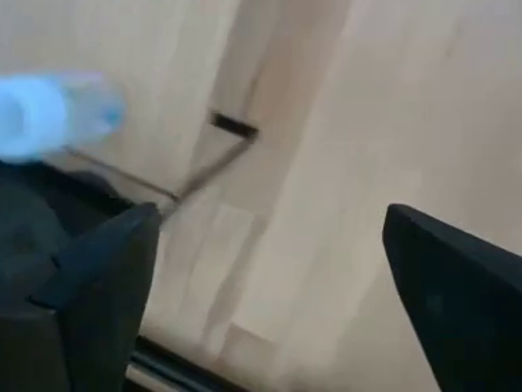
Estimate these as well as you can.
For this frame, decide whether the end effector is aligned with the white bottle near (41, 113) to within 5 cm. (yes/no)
no
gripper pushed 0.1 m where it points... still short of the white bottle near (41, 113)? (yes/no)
no
